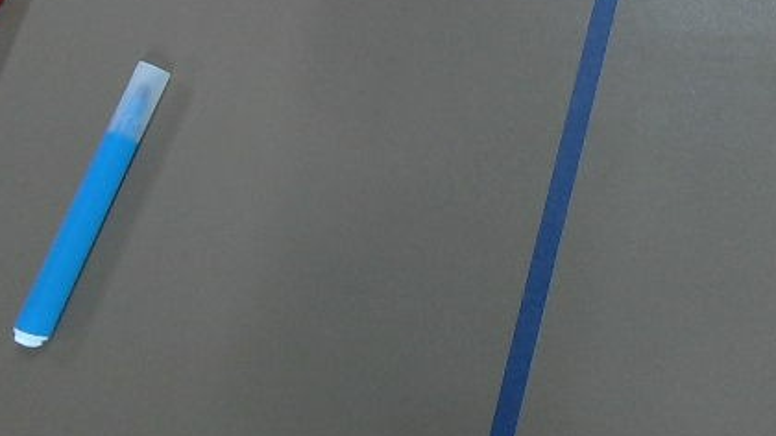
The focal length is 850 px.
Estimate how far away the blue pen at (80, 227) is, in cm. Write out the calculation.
Actual size ≈ 13.3 cm
Endpoints: (26, 344), (156, 67)
Size in pixels = √((156 - 26)² + (344 - 67)²) = 306 px
Depth = focal length × actual size / size in pixels = 850 × 13.3 / 306 = 36.9 cm
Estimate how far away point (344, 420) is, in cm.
36.1
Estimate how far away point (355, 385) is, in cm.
36.3
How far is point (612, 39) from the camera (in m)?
0.386
